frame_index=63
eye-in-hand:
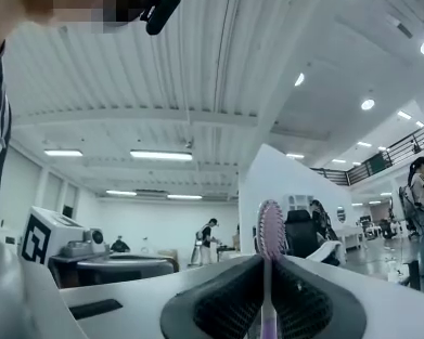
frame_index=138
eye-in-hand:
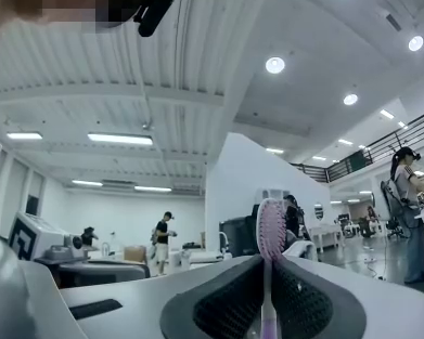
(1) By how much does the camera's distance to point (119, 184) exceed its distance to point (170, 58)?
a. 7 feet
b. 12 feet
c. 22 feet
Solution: b. 12 feet
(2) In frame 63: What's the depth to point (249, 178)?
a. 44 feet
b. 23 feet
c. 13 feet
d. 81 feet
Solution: c. 13 feet
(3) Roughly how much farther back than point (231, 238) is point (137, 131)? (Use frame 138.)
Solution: 2 feet
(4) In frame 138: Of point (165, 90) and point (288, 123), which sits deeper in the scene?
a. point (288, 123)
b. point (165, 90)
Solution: a. point (288, 123)
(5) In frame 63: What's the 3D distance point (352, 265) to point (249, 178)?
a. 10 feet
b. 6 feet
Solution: a. 10 feet
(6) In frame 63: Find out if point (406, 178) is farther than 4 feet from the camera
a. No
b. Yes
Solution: b. Yes
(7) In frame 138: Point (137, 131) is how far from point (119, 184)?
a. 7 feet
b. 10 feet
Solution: b. 10 feet
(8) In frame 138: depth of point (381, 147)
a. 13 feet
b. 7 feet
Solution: a. 13 feet
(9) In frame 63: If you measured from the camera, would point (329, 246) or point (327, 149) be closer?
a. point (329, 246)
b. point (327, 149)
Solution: a. point (329, 246)
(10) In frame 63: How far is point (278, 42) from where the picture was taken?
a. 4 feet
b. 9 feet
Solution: a. 4 feet
